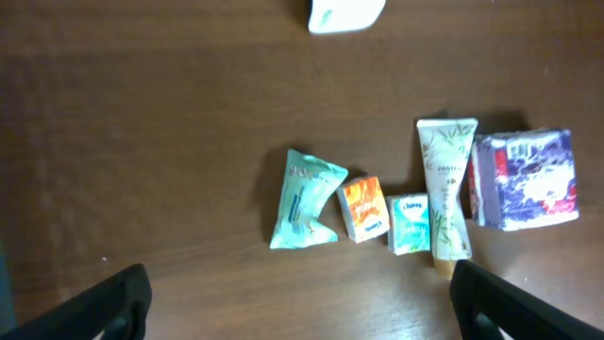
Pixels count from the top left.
1. Should the jaws be shifted right to match up with the orange packet? (yes/no)
Yes.
2. I want to know the distance between the gripper fingertips and the purple pack. I need it in cm.
Roughly 40.6 cm.
3. how far ahead along the gripper direction is the orange packet
I need it in cm.
26.2 cm or so.
